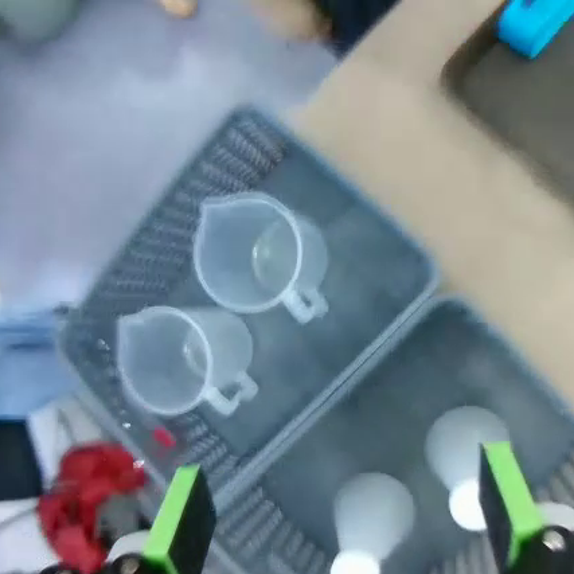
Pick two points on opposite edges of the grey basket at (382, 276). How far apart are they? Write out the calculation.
Actual size ≈ 33.1 cm
Edge pixels: (121, 439), (348, 184)
Apparent size = √((348 - 121)² + (439 - 184)²) = 341 px
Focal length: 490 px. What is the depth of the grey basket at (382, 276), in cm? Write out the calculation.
Depth = focal length · actual size / apparent size = 490 · 33.1 / 341 = 47.6 cm
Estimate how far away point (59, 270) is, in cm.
171.8
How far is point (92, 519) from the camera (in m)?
1.455
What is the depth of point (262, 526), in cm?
47.4
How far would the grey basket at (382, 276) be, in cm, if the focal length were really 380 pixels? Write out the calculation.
Depth = focal length · actual size / apparent size = 380 · 33.1 / 341 = 36.9 cm
